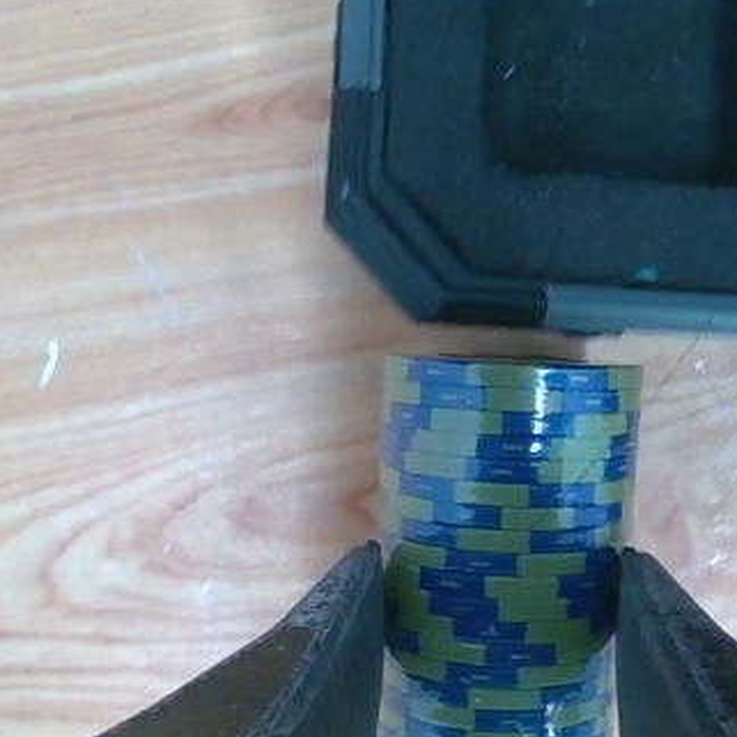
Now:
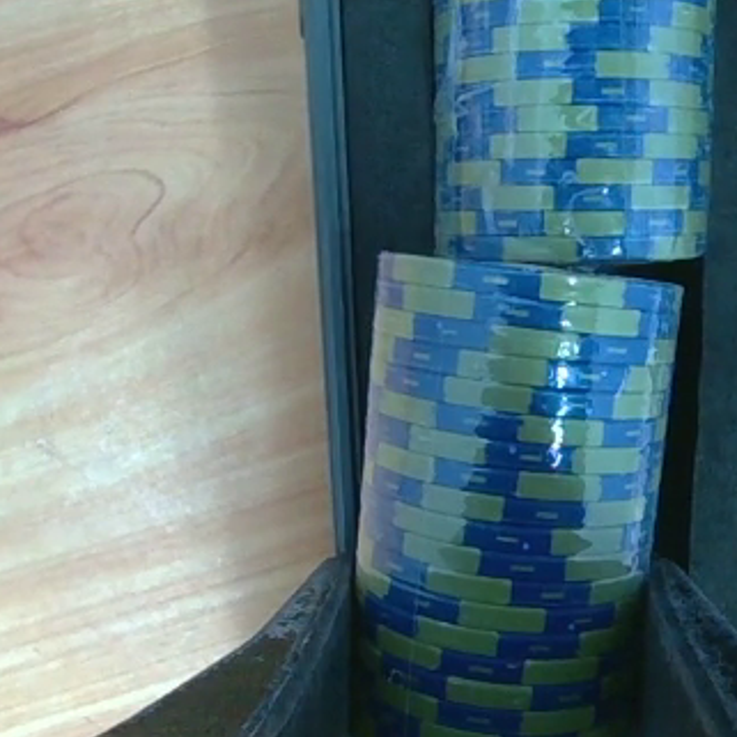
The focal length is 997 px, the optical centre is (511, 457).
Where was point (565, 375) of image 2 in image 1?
moved
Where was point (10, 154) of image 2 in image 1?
out of view
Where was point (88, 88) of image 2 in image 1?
out of view
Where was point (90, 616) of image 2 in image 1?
out of view
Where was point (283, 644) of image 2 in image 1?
on the gripper
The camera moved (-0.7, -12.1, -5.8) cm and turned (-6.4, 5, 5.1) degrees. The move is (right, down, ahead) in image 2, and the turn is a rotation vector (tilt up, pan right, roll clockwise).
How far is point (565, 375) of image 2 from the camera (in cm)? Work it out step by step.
Same point in image 1: it moved, so can't triangulate
Estimated depth ≈ 11.1 cm
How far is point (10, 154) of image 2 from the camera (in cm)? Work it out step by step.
Same point in image 1: out of view, so can't triangulate
Estimated depth ≈ 17.5 cm
